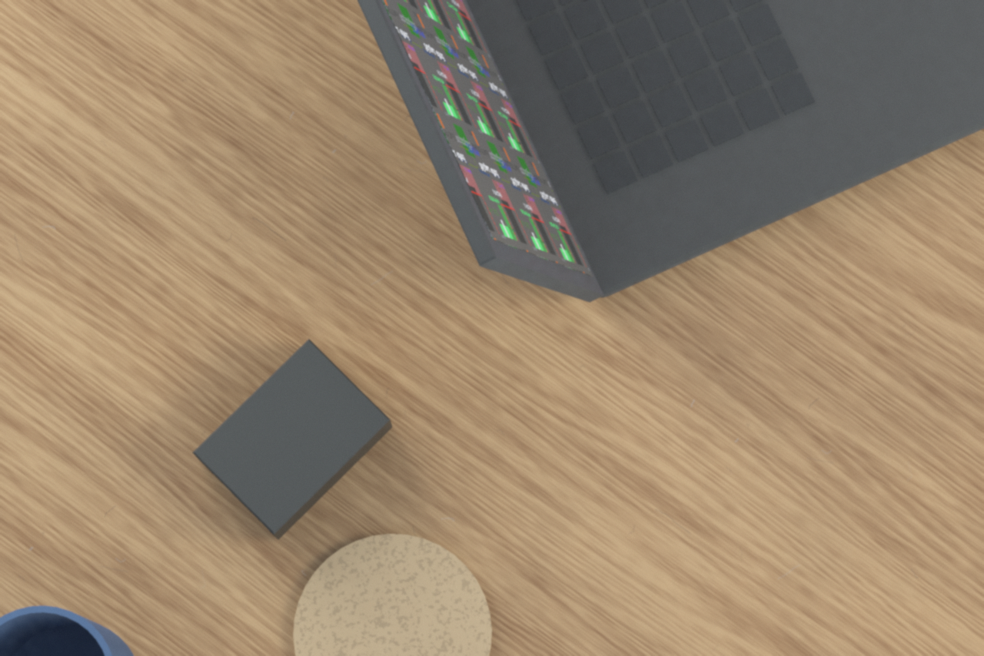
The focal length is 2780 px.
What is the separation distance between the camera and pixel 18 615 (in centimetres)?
123.6

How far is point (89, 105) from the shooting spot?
1367 mm

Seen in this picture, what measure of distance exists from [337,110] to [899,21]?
10.97 inches

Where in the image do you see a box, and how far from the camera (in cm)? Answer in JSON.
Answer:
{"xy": [293, 438], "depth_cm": 131.0}

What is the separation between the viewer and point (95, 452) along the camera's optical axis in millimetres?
1338

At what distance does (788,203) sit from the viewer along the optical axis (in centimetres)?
134.4

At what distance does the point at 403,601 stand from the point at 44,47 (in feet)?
1.07

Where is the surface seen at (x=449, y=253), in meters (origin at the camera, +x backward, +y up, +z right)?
(-1.354, 0.036, -0.021)

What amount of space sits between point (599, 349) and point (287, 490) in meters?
0.17

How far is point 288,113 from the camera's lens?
1366 mm

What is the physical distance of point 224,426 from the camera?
1.31m

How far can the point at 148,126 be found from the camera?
1.36m

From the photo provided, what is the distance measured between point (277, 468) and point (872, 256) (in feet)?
1.00

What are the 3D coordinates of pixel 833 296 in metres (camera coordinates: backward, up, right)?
(-1.349, 0.015, 0.166)

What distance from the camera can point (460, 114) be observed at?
1.20 m
